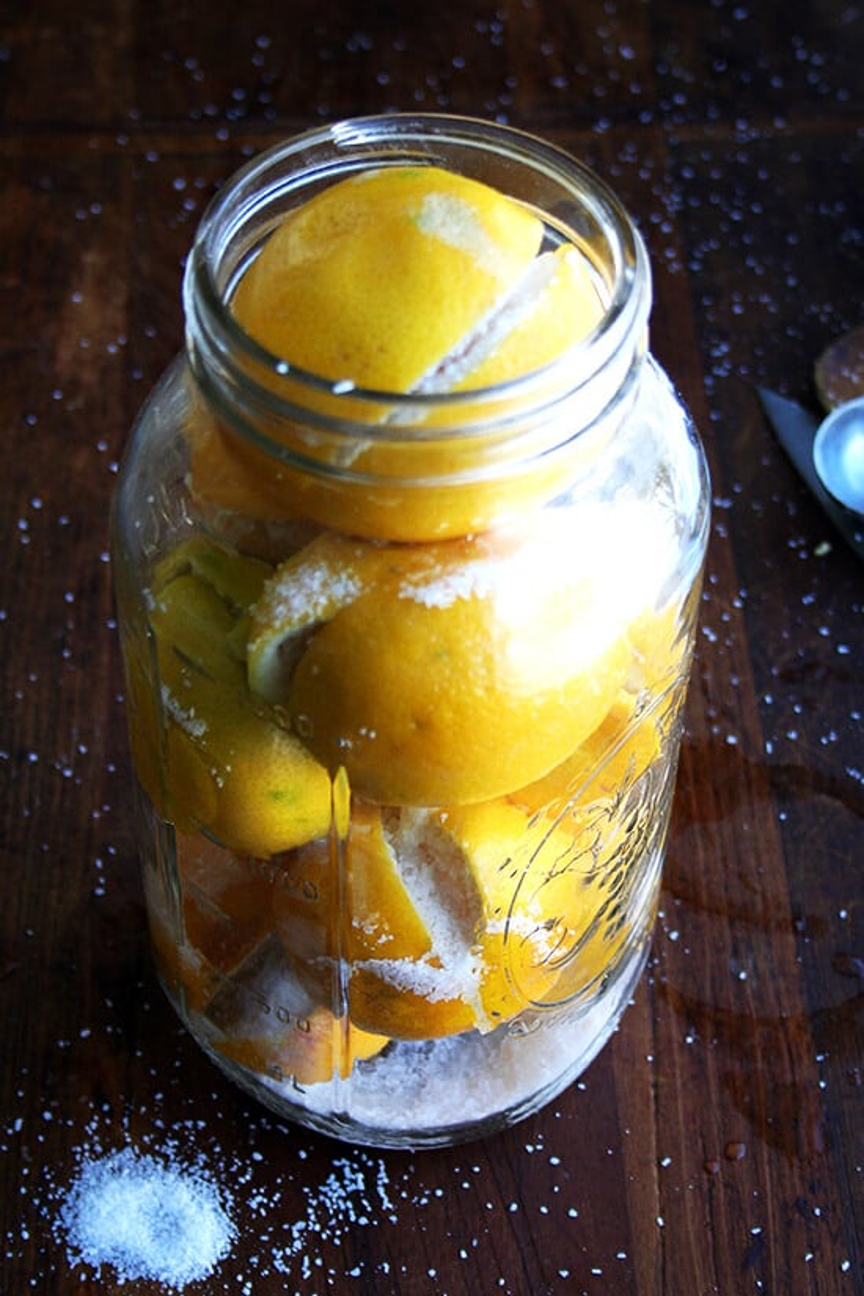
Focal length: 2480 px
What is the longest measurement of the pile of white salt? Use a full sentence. A ruler laid along the pile of white salt would read about 3.8 cm.
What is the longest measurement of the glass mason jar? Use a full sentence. A ruler laid along the glass mason jar would read about 20.1 cm.
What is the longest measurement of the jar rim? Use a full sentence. A ruler laid along the jar rim would read about 8.8 cm.
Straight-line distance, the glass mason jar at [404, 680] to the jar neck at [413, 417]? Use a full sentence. In the real scene, the glass mason jar at [404, 680] and the jar neck at [413, 417] are separated by 5.0 cm, point to point.
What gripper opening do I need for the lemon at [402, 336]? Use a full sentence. The physical width of the lemon at [402, 336] comes out to 6.9 cm.
